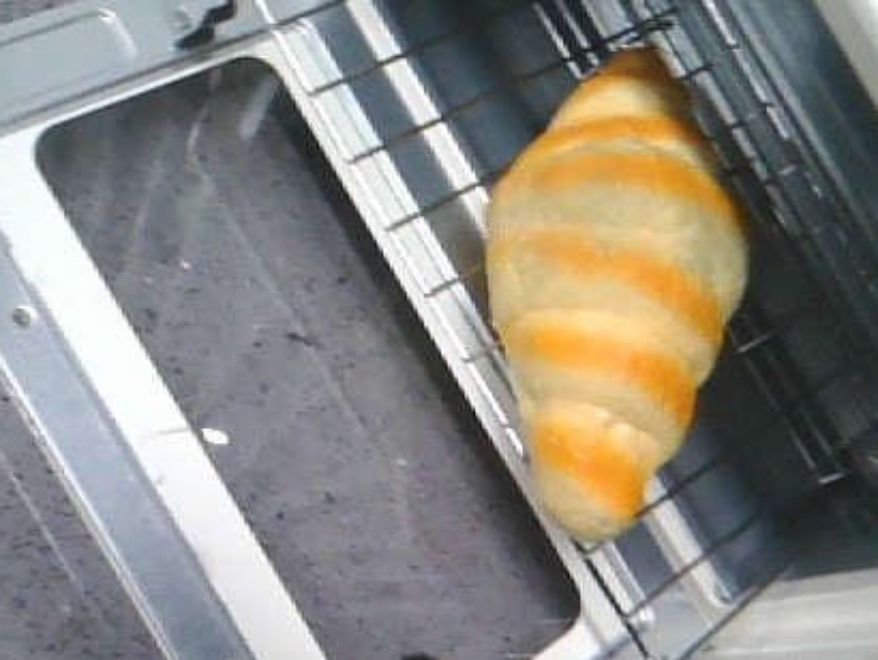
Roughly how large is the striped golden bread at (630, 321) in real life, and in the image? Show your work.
Physical size: about 11.5 cm
Endpoints: (570, 97), (667, 457)
Size in pixels = sqrt((667 - 570)^2 + (457 - 97)^2) = 373 px
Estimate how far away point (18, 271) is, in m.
0.307
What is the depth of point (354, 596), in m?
0.358
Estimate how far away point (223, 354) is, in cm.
36.1
